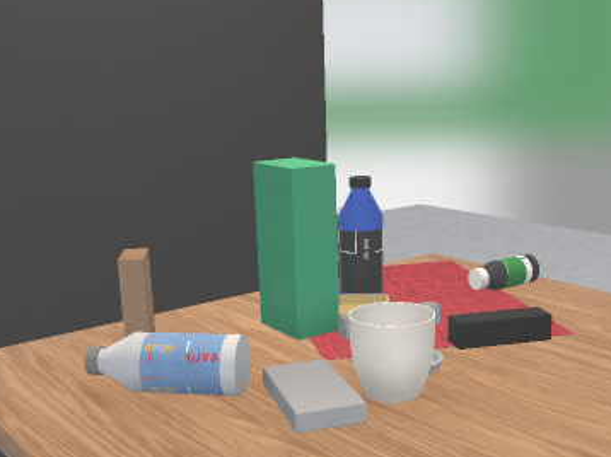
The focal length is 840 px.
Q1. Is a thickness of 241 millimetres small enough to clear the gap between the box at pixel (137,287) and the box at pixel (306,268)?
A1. No.

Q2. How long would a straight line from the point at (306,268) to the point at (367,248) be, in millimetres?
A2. 166 millimetres.

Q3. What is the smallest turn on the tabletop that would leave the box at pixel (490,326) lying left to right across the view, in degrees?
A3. 12°.

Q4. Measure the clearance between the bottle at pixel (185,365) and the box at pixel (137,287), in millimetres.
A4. 68 millimetres.

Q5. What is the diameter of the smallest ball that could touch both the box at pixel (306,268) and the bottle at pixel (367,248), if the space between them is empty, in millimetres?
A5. 82 millimetres.

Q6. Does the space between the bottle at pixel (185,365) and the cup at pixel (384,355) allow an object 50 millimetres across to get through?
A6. Yes.

